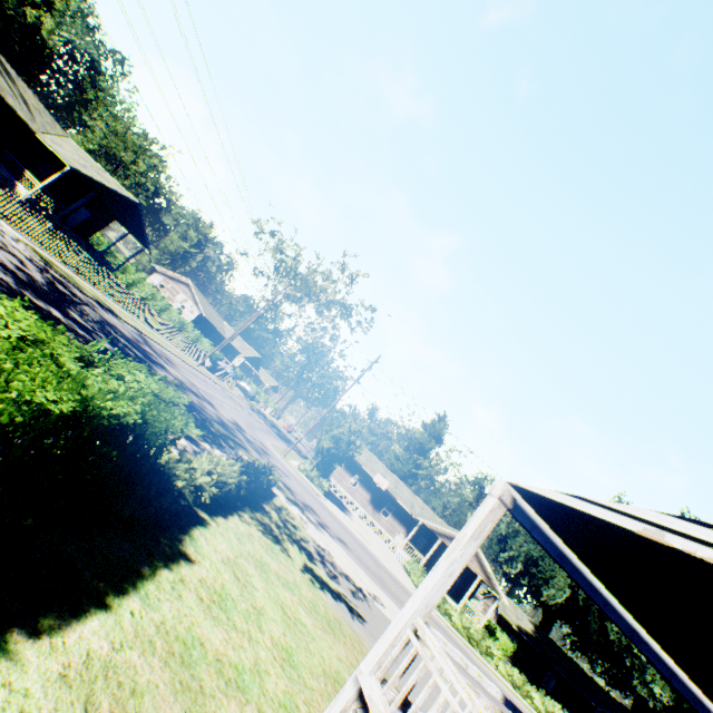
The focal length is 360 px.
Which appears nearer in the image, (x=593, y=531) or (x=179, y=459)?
(x=593, y=531)

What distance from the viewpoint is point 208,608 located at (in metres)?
5.21

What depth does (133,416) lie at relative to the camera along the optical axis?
378cm

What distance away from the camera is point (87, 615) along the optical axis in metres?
3.57

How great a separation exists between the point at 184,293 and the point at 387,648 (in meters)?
57.4

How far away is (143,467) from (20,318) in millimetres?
3252

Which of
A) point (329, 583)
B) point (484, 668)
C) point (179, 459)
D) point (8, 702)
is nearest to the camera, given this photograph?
point (8, 702)

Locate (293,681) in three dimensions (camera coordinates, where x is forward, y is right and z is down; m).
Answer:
(5.43, -0.96, 4.95)

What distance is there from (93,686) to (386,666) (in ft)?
11.8

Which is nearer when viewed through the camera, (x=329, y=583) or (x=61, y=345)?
(x=61, y=345)

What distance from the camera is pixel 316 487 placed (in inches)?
1176

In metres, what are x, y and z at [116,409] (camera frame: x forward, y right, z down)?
(3.51, -2.36, 0.52)

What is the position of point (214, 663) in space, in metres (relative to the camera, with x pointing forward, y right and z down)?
(4.42, -1.76, 3.80)

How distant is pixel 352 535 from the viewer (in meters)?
24.3

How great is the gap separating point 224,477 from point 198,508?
796 mm

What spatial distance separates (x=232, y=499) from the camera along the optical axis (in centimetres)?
966

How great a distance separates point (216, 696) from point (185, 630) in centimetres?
84

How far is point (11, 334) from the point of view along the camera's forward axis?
2.67 metres

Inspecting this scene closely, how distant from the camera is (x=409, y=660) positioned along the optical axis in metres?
4.79

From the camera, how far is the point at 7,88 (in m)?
25.0

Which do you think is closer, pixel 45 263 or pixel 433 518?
pixel 45 263

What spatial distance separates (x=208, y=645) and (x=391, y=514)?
4004 cm

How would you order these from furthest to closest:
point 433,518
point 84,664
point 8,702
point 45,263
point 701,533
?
point 433,518, point 45,263, point 701,533, point 84,664, point 8,702
